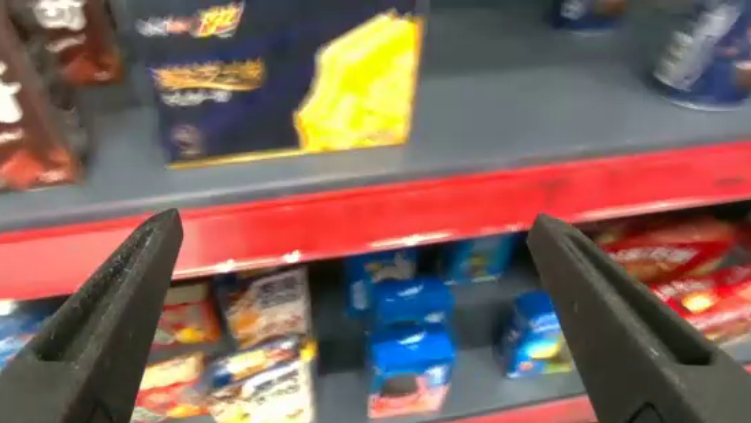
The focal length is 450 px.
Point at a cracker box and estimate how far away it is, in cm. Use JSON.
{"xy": [282, 75], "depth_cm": 26.0}
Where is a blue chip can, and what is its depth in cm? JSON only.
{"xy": [705, 75], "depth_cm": 32.0}
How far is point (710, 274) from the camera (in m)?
0.60
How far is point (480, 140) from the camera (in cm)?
30.6
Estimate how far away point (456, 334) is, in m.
0.67
